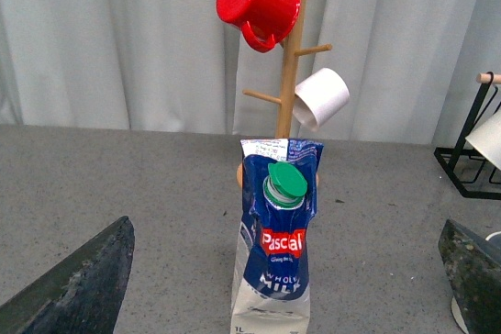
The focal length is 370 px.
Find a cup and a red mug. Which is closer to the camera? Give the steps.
Cup: at (322, 94), depth ≈ 50.2 cm
Red mug: at (255, 2), depth ≈ 37.8 cm
Depths: 37.8 < 50.2
Answer: red mug
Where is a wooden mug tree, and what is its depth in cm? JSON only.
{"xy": [292, 43], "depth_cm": 45.7}
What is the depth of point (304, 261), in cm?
27.5
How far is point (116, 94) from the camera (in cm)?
66.2
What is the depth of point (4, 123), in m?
0.697
